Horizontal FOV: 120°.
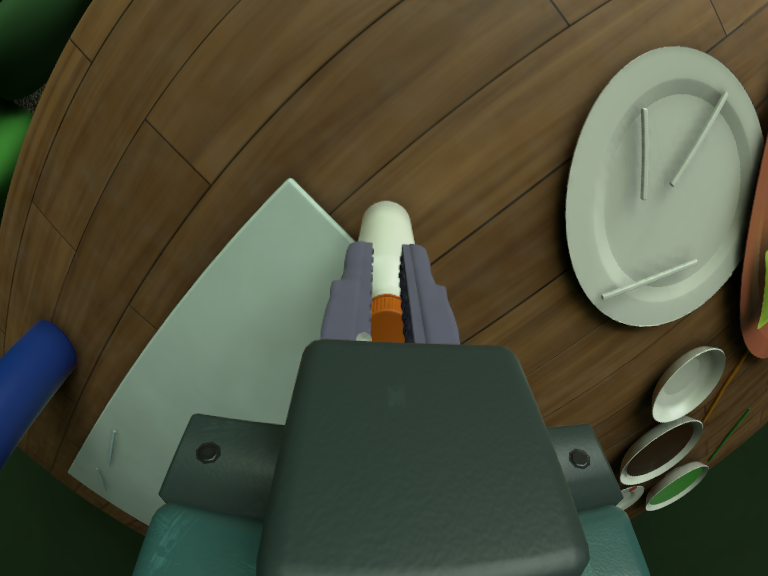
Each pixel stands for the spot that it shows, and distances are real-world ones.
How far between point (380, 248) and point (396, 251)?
1.1 centimetres

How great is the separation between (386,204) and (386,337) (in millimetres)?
167

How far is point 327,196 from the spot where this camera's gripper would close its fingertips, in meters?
0.202

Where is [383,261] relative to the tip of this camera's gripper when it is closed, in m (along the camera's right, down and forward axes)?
(-0.001, -0.004, 0.065)

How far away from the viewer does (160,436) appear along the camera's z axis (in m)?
0.536

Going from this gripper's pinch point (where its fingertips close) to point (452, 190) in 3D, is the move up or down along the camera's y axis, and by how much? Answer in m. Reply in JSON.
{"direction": "up", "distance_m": 0.082}

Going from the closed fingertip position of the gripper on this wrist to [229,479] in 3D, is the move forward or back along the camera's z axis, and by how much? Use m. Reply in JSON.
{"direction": "back", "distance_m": 0.118}

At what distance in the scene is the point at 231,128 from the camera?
1.018 feet

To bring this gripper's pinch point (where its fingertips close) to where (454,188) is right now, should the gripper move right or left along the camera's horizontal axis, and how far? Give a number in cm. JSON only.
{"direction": "right", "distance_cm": 6.8}

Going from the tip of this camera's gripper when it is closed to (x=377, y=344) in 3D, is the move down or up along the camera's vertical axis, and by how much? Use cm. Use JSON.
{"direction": "down", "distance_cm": 2.1}

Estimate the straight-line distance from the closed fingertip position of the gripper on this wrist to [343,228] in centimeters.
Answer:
20.5

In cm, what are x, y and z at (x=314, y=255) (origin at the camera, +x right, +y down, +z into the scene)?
(-7.1, -3.3, 36.5)

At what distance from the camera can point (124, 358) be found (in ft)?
1.510

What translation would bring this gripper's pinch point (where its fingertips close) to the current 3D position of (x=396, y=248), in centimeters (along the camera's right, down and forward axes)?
(0.7, -1.4, 7.9)

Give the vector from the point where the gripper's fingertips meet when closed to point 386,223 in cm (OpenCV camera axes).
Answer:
(0.1, -3.8, 12.1)

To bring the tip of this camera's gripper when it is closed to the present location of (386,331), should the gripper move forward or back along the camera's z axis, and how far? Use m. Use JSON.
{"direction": "forward", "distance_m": 0.037}

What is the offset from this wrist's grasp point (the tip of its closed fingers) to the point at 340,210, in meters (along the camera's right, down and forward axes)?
(-0.044, -0.063, 0.186)

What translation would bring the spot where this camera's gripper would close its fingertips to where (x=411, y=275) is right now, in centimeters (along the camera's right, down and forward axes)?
(0.9, 0.9, -3.0)

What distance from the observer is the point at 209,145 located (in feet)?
1.041
